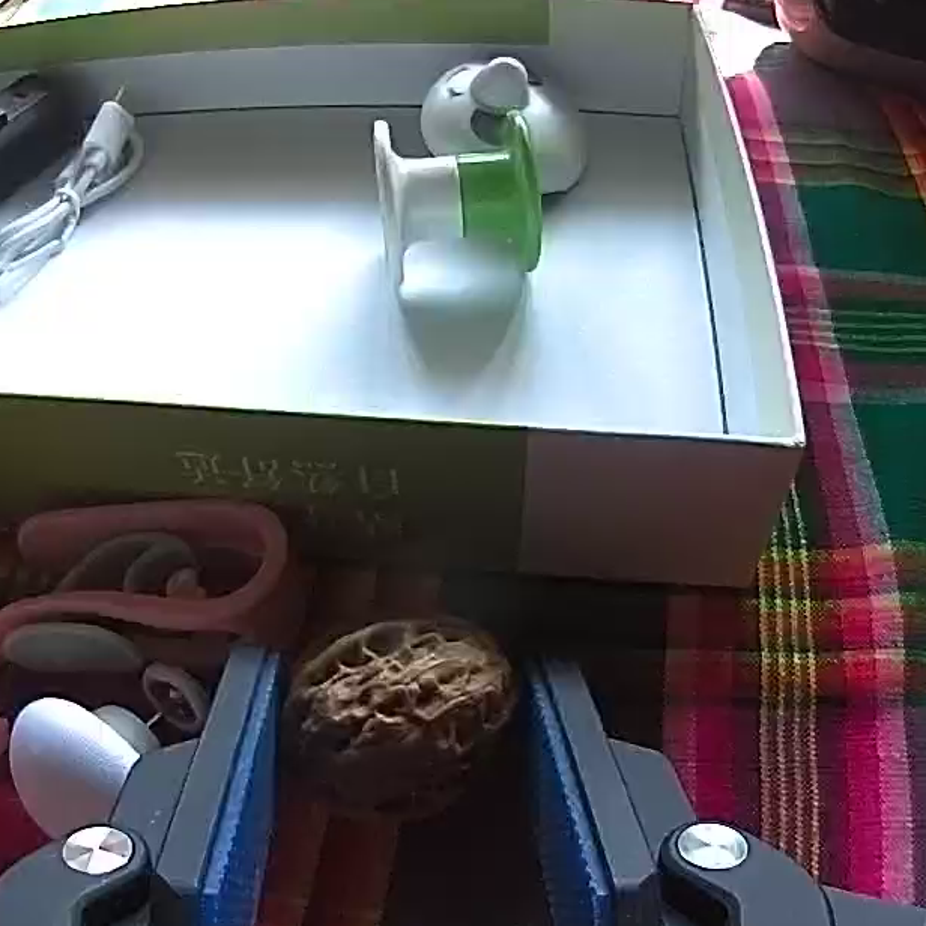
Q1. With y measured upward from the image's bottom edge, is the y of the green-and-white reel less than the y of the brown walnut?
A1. no

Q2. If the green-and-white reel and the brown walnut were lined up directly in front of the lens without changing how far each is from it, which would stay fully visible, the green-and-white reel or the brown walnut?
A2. the brown walnut

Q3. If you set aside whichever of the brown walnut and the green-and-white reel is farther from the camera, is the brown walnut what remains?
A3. yes

